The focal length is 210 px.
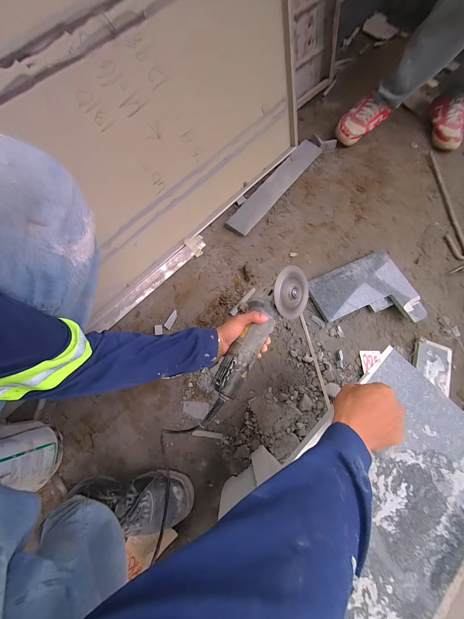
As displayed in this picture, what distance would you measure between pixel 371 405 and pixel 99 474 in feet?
2.10

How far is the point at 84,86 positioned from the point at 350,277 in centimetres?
75.2

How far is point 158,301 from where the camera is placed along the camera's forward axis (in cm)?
62.9

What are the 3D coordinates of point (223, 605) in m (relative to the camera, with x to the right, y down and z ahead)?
(-0.005, 0.196, 0.138)

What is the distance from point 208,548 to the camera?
165 millimetres

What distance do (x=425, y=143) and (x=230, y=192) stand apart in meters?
0.79

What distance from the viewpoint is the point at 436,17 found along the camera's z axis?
1.792 ft

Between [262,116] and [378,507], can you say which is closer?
[378,507]

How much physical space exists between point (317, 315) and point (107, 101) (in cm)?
69.0

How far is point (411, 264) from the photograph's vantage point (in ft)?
2.27

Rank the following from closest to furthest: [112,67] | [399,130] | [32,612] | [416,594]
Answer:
[32,612] < [416,594] < [112,67] < [399,130]

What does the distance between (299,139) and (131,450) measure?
1.16 metres

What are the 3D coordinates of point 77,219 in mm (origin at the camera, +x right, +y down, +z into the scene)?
(-166, -97, 222)

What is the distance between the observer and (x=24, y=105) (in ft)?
1.11

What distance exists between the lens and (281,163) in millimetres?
740

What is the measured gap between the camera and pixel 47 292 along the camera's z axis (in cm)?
22.9

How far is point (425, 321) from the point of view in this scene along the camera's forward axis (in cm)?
63.8

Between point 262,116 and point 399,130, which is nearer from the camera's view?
point 262,116

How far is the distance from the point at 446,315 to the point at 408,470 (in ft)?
1.73

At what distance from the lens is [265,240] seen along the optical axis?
693 millimetres

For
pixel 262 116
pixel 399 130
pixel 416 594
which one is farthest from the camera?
pixel 399 130

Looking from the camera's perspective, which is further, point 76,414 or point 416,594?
point 76,414

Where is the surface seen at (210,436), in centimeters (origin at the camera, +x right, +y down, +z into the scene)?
(-5.5, 32.8, 53.6)
